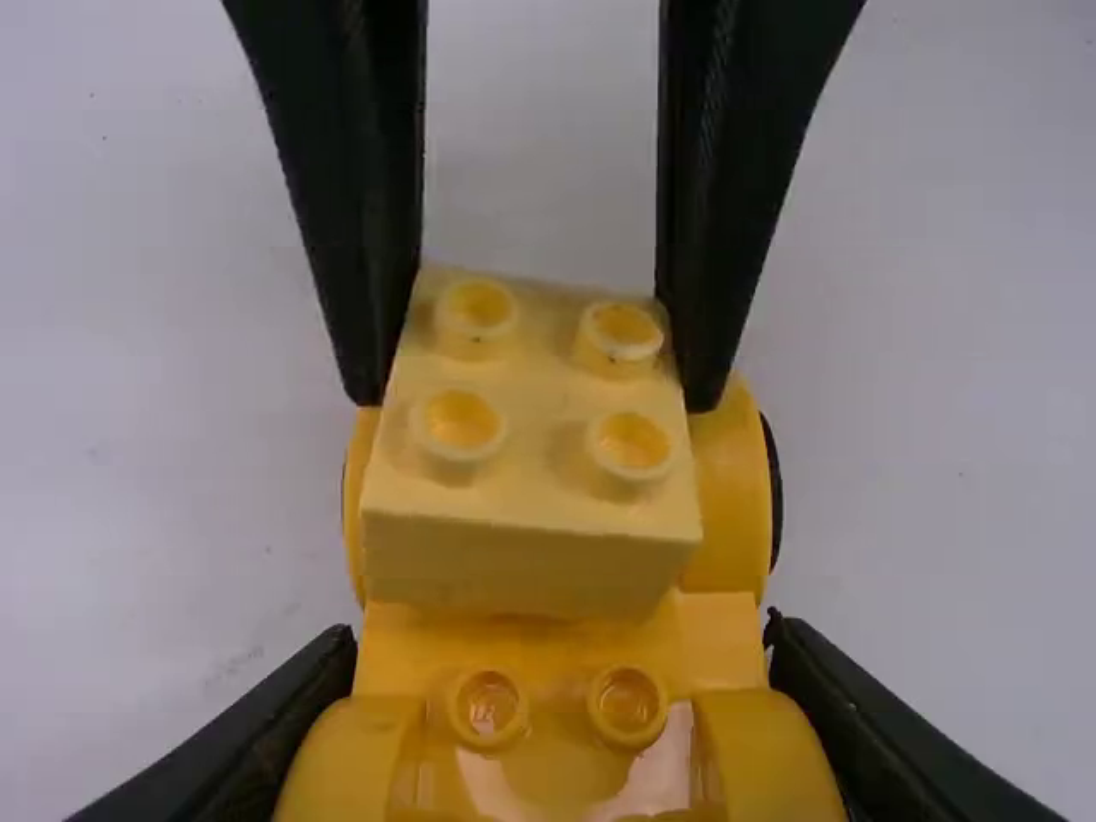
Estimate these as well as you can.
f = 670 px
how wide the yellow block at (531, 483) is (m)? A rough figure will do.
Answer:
0.03
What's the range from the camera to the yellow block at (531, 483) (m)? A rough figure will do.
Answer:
0.07
